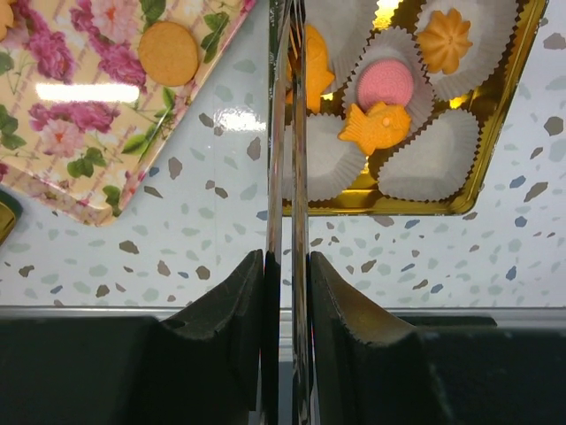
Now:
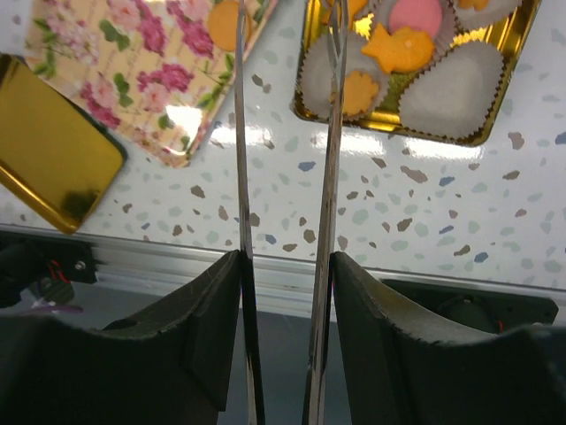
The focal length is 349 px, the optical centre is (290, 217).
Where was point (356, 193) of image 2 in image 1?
[321, 239]
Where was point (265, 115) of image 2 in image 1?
[217, 160]
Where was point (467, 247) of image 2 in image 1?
[425, 281]
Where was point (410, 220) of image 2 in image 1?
[374, 261]
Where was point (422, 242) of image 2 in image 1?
[384, 280]
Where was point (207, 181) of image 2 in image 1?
[141, 235]
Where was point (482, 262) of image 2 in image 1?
[437, 292]
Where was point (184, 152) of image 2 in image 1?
[108, 205]
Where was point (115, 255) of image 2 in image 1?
hidden
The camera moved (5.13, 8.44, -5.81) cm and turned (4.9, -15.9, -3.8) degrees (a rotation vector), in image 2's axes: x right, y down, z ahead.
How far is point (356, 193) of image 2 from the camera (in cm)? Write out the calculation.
In image 1: (321, 239)
Lens distortion: small
Without the rotation = (321, 239) rotated by (-4.9, 15.9, 3.8) degrees = (422, 277)
Shift in y = 277 - 193 = 84 px
Pixels from centre = 277 - 217 = 60 px
Depth = (focal length * move down - pixels from centre * move ahead) / shift = (349 * 8.44 - 60 * (-5.81)) / 84 = (2945.56 - (-348.6)) / 84 = 3294.16 / 84 = 39.2 cm
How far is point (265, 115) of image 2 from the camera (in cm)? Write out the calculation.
In image 1: (217, 160)
Lens distortion: small
Without the rotation = (217, 160) rotated by (-4.9, 15.9, 3.8) degrees = (318, 190)
Shift in y = 190 - 115 = 75 px
Pixels from centre = 190 - 217 = -27 px
Depth = (focal length * move down - pixels from centre * move ahead) / shift = (349 * 8.44 - (-27) * (-5.81)) / 75 = (2945.56 - 156.87) / 75 = 2788.69 / 75 = 37.2 cm
